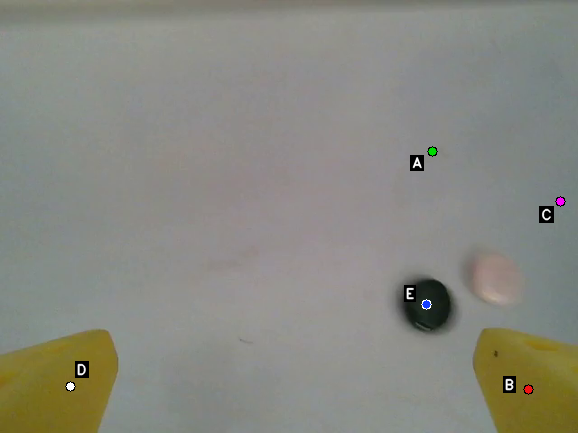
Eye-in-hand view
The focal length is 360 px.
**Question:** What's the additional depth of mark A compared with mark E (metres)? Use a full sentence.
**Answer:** Mark A is farther from the camera than mark E by 0.087 m.

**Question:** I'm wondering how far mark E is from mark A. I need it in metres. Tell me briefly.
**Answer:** Straight-line distance, mark A to mark E: 0.178 m.

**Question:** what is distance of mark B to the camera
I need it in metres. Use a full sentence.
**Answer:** From the viewpoint of this photo, mark B is 0.077 m away.

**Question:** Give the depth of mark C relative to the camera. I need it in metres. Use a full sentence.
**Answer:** In camera coordinates, mark C has a depth of 0.409 m.

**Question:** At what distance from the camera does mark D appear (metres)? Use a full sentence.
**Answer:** The estimated depth of mark D from the camera is 0.080 m.

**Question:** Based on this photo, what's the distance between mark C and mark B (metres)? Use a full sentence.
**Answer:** The Euclidean distance from mark C to mark B measures 0.427 m.

